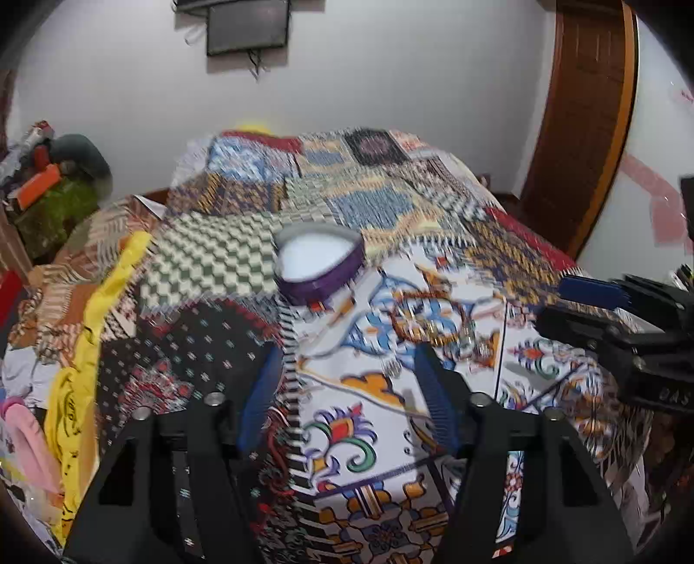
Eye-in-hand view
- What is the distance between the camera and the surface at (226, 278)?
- It's roughly 278 mm from the lens.
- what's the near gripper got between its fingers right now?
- Nothing, it's empty
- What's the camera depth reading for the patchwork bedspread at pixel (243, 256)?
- About 307 mm from the camera.
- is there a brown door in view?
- Yes, at the back right
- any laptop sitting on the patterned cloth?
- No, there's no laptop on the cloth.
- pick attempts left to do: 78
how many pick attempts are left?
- 78 pick attempts
